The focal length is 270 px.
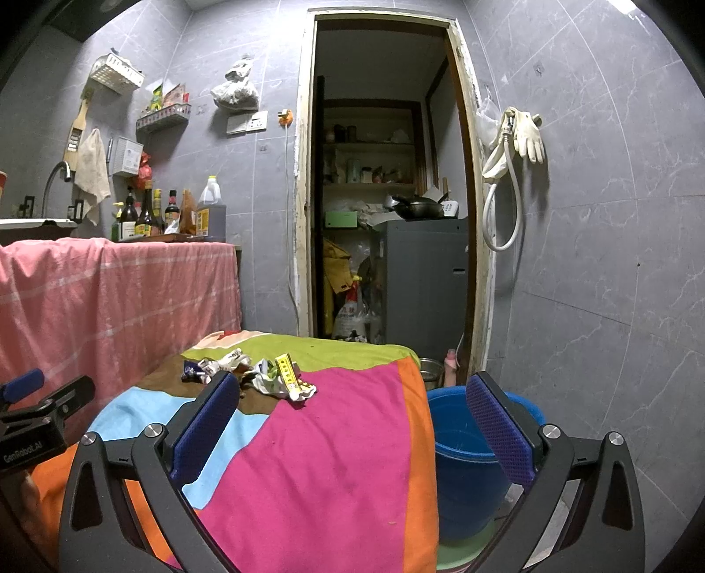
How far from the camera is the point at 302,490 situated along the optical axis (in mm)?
196

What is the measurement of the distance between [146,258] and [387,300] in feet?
3.55

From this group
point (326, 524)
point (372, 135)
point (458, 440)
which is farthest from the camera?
point (372, 135)

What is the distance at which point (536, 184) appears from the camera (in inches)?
28.06

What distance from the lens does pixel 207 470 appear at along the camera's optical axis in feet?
0.62

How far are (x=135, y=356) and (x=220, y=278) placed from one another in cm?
40.3

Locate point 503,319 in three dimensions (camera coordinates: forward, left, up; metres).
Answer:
(0.962, -0.618, -0.104)

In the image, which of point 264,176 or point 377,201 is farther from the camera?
point 377,201

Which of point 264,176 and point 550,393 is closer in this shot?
point 550,393

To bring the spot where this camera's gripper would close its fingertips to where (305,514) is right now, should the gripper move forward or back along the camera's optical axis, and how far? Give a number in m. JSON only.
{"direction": "forward", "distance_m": 0.039}

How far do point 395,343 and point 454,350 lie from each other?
30.2 centimetres

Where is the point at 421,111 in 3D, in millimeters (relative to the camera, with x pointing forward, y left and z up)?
(1907, -616, 1579)

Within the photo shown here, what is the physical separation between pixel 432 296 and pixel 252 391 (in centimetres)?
112.1

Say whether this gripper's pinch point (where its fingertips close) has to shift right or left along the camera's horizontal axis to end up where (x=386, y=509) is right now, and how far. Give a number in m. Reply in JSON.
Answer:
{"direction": "right", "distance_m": 0.032}

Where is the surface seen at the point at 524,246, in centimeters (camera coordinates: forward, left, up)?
(84.3, -64.4, 17.5)

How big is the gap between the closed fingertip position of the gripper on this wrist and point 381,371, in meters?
0.30

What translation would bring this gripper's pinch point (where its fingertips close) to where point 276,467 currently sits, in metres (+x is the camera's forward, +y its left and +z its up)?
(0.089, 0.073, -0.133)

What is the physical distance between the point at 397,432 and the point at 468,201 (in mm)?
1023

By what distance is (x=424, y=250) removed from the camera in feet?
4.24

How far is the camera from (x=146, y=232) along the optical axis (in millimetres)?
712

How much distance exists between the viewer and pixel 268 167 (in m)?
0.88

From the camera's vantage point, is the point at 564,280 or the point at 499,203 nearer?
the point at 564,280

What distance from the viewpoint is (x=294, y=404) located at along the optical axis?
13.04 inches

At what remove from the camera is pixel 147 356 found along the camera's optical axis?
1.359 feet

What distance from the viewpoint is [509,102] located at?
0.74 meters

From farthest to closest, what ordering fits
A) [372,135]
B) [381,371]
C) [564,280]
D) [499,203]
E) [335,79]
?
[372,135] > [335,79] > [499,203] > [564,280] > [381,371]

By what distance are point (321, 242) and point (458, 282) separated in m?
0.87
